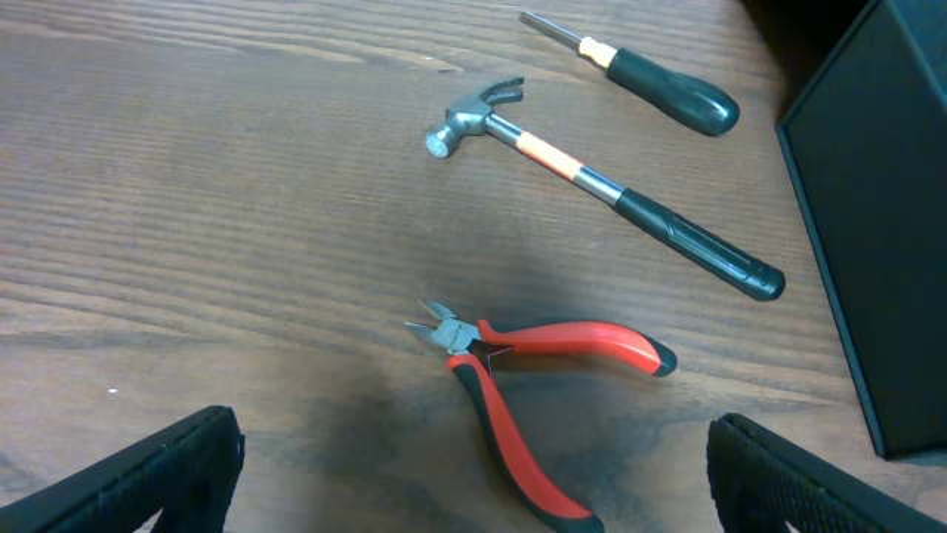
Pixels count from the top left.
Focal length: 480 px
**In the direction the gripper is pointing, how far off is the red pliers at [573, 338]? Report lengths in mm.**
90 mm

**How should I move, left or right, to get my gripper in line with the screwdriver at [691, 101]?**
Right

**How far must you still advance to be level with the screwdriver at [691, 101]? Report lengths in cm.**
20.0 cm

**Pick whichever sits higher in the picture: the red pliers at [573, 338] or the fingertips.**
The red pliers at [573, 338]

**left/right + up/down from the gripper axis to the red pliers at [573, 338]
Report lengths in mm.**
39 mm right, then 38 mm down

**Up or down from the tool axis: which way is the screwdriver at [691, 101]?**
Up

